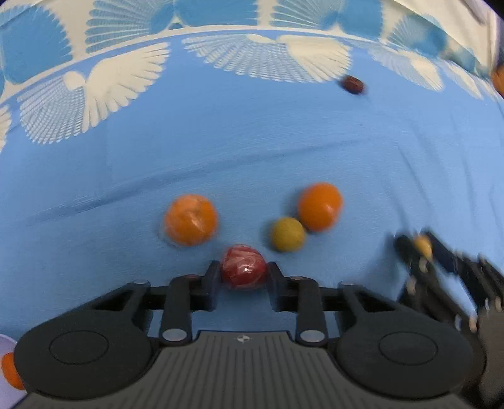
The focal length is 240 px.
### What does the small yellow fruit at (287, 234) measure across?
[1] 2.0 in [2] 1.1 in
2

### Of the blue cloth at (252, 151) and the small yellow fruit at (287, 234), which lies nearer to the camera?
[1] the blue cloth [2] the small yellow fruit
2

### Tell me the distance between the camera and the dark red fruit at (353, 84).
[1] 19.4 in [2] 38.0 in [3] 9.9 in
3

